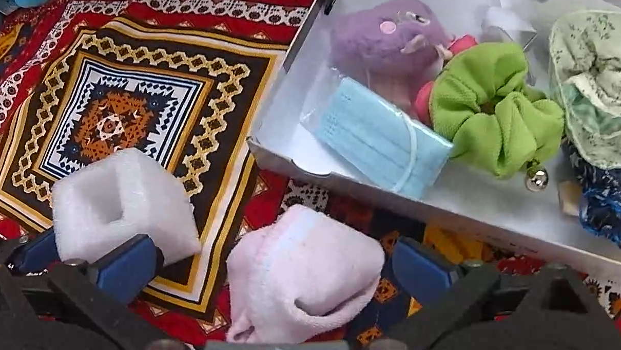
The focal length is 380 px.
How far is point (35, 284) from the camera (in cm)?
7.5
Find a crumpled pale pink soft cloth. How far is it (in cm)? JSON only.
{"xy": [303, 271], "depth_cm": 15.2}
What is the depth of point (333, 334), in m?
0.18
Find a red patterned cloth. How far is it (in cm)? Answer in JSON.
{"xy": [159, 34], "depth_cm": 29.1}
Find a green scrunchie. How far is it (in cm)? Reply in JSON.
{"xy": [495, 110], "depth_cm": 16.9}
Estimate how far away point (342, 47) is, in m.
0.21
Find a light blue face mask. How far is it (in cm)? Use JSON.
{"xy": [379, 140], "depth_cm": 19.5}
